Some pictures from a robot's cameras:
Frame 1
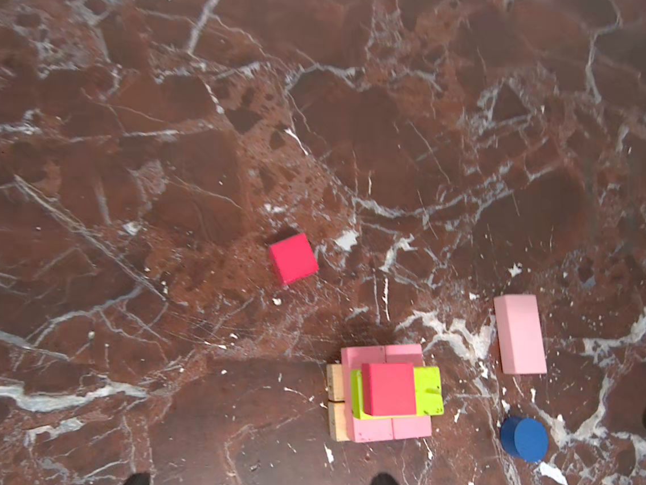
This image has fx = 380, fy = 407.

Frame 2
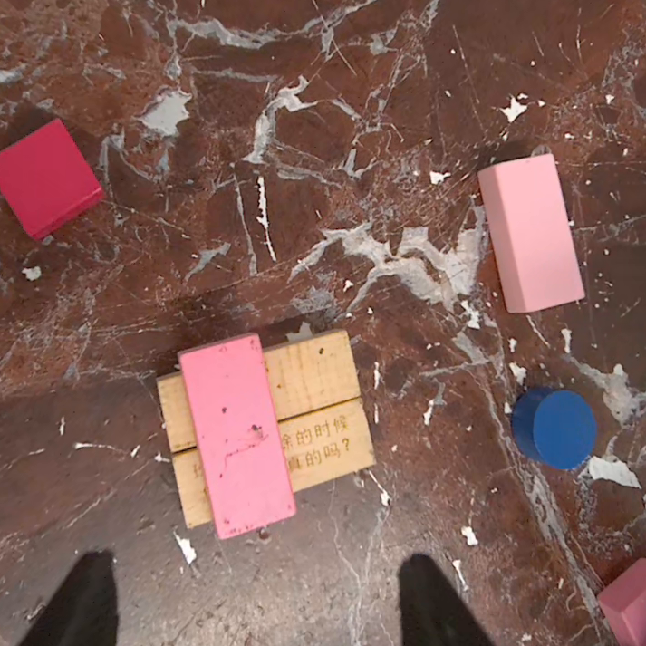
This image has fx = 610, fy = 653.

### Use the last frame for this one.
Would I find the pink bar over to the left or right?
left

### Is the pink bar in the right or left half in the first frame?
right

